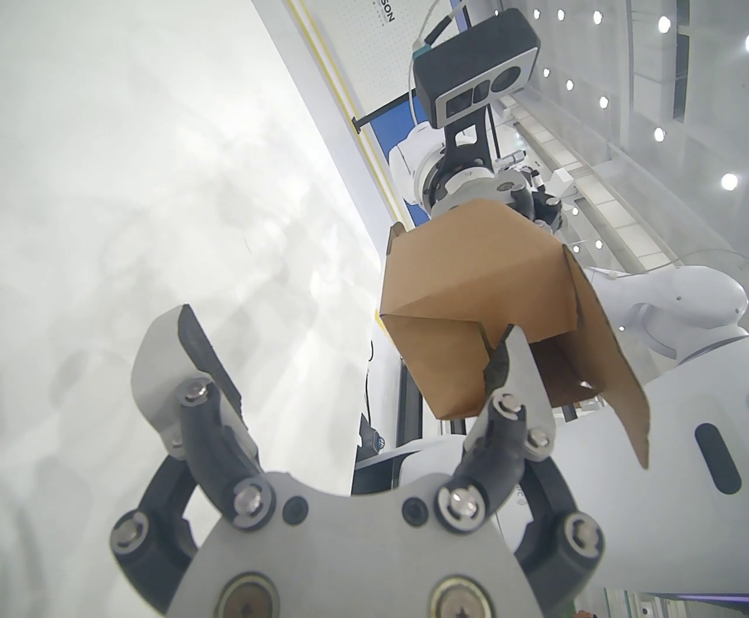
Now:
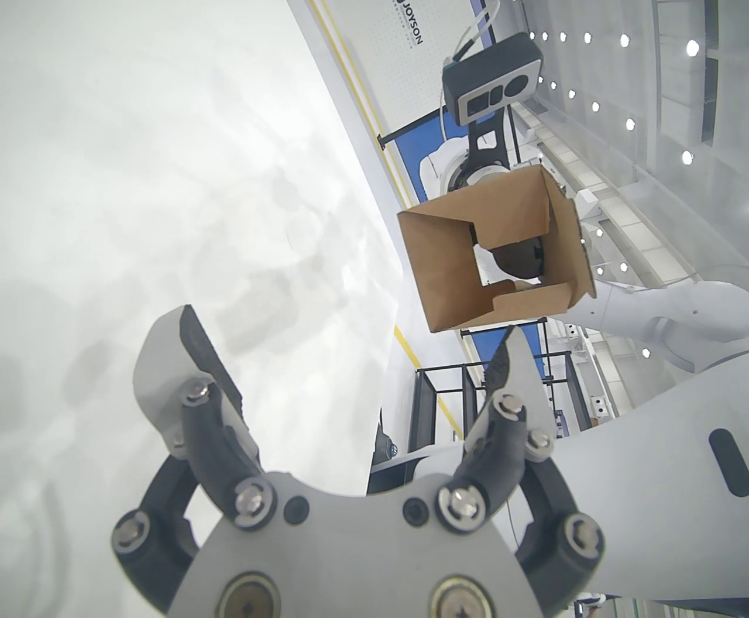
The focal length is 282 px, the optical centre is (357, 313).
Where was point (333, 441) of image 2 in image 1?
[309, 458]
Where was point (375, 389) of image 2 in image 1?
[355, 393]
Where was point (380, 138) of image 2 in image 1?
[355, 121]
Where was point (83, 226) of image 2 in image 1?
out of view
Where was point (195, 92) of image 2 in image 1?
[121, 80]
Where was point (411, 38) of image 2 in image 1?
[382, 15]
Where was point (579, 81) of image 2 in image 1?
[553, 59]
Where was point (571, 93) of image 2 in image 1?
[546, 72]
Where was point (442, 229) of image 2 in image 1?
moved
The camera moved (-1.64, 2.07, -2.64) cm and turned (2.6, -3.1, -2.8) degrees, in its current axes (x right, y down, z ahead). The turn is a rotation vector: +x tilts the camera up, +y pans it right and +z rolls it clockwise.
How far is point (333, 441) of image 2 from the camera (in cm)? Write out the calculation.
Same point in image 1: (309, 458)
Lens distortion: small
With the camera's turn undone = (309, 458) rotated by (-2.6, 3.1, 2.8) degrees = (316, 471)
Parallax in y = 471 - 441 = 30 px
Pixels from centre = 471 - 313 = 158 px
Depth = (focal length · move down - pixels from centre · move ahead) / parallax = (282 · 2.07 - 158 · (-2.64)) / 30 = (583.74 - (-417.12)) / 30 = 1000.86 / 30 = 33.4 cm
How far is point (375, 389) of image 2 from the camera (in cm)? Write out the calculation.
Same point in image 1: (355, 393)
Lens distortion: small
With the camera's turn undone = (355, 393) rotated by (-2.6, 3.1, 2.8) degrees = (366, 407)
Parallax in y = 407 - 389 = 18 px
Pixels from centre = 407 - 313 = 94 px
Depth = (focal length · move down - pixels from centre · move ahead) / parallax = (282 · 2.07 - 94 · (-2.64)) / 18 = (583.74 - (-248.16)) / 18 = 831.9 / 18 = 46.2 cm
